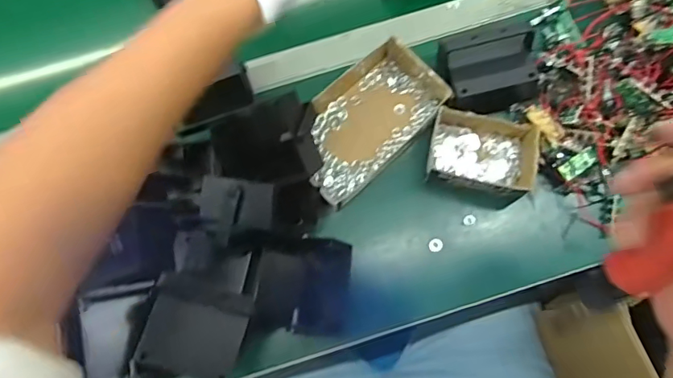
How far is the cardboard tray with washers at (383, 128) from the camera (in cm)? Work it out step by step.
Edges: (312, 184), (432, 68)
Actual size ≈ 18.4 cm
Apparent size = √((432 − 312)² + (184 − 68)²) = 167 px
Focal length ≈ 480 px
Depth = focal length × actual size / apparent size = 480 × 18.4 / 167 = 52.9 cm
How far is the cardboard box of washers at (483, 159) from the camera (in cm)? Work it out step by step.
Edges: (429, 142), (538, 167)
Actual size ≈ 11.7 cm
Apparent size = √((538 − 429)² + (167 − 142)²) = 112 px
Depth = focal length × actual size / apparent size = 480 × 11.7 / 112 = 50.1 cm
